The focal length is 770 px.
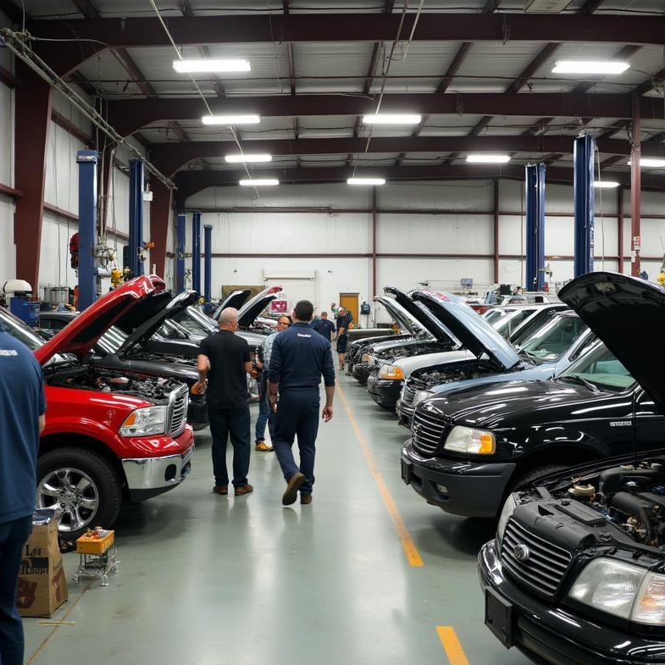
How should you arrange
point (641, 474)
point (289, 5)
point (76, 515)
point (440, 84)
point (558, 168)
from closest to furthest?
point (641, 474)
point (76, 515)
point (289, 5)
point (440, 84)
point (558, 168)

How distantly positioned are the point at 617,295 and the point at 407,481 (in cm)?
273

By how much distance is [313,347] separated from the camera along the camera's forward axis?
6695 millimetres

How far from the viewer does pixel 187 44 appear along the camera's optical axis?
14998 millimetres

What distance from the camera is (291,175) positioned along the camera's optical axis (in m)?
30.7

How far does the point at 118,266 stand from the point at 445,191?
1385 centimetres

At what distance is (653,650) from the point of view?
247cm

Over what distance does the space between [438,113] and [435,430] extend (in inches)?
629

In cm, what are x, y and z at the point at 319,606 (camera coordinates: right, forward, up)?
(-7, 445, -160)

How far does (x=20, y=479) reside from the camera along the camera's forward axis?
109 inches

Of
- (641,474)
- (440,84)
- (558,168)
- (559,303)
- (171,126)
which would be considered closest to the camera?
(641,474)

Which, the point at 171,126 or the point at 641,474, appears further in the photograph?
the point at 171,126

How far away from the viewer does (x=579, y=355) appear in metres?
6.71

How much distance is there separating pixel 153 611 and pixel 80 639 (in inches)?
19.4

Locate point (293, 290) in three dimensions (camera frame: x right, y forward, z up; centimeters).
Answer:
(-159, 3149, 169)

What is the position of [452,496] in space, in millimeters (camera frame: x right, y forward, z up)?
(810, 5138, -1107)

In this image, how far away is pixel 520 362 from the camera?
7.20 metres

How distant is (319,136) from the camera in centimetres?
2558

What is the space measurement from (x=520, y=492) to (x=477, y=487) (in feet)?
4.48

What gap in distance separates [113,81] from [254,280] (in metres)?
13.1

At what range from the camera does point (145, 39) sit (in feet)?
49.3

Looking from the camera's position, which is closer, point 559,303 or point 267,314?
point 559,303

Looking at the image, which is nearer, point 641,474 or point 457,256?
point 641,474
